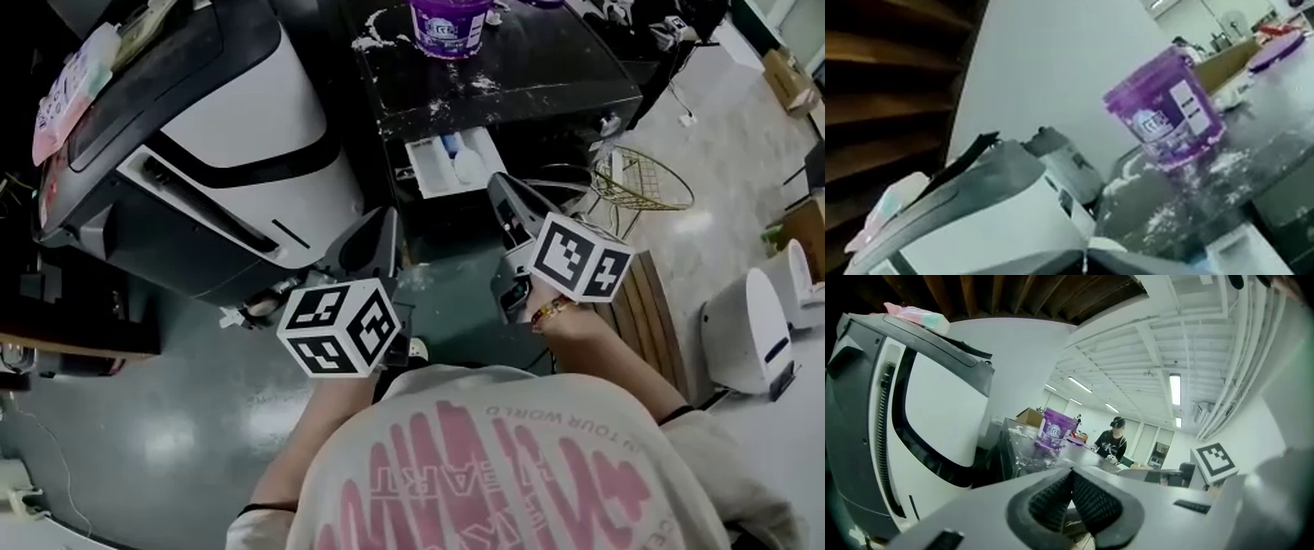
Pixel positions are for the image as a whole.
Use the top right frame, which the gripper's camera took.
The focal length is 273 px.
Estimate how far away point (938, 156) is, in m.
1.80
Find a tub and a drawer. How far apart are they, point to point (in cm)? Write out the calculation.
Tub: at (1169, 109), depth ≈ 40.4 cm
Drawer: at (1257, 248), depth ≈ 22.7 cm
Difference across the image ≈ 14.6 cm
Depth difference = 40.4 − 22.7 = 17.7 cm
Distance = √(difference across the image² + depth difference²) = √(14.6² + 17.7²) = 22.9 cm
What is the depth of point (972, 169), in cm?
56.0
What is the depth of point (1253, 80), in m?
0.55
